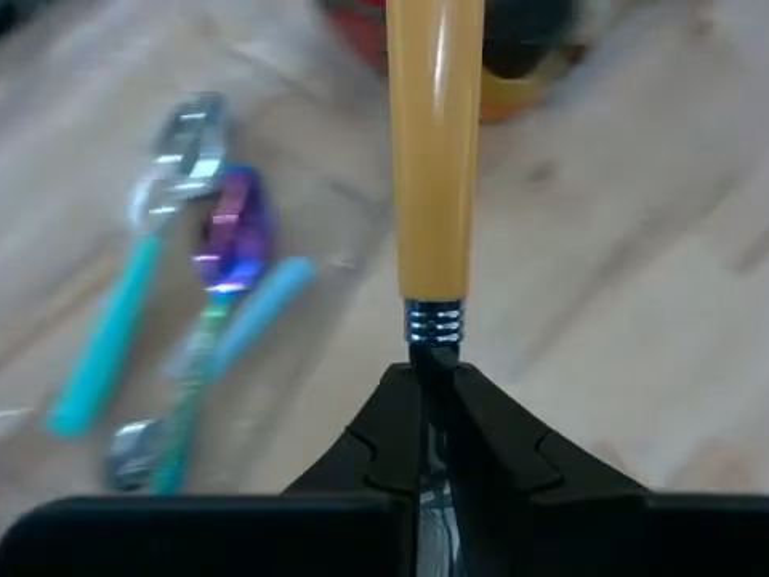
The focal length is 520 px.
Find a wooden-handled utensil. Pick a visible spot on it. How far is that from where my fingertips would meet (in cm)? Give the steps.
Where the fingertips would meet: at (432, 384), depth ≈ 11.0 cm
Wooden-handled utensil: at (434, 145), depth ≈ 8.9 cm
Ahead = object depth - fingertip depth = 8.9 - 11.0 = -2.1 cm
Right of the fingertips ≈ -0.1 cm
Down from the fingertips ≈ -4.4 cm
Total distance = √(ahead² + right² + down²) = √((-2.1)² + (-0.1)² + (-4.4)²) = 4.9 cm
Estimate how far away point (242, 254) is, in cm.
28.1
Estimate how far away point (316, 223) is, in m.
0.30
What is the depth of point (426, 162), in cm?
9.0
